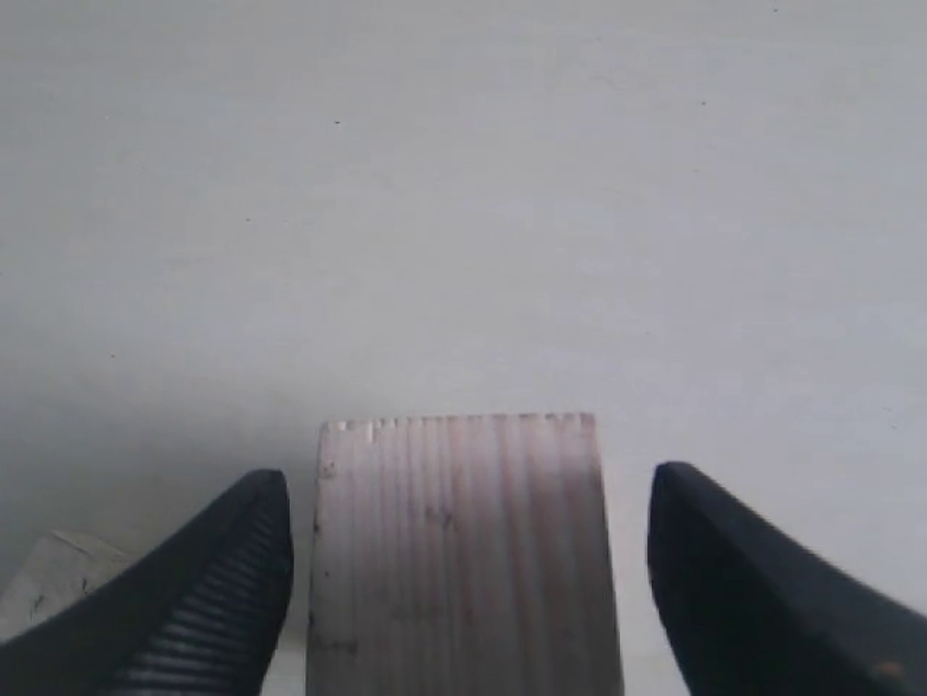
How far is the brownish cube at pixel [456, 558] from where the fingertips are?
1.2 cm
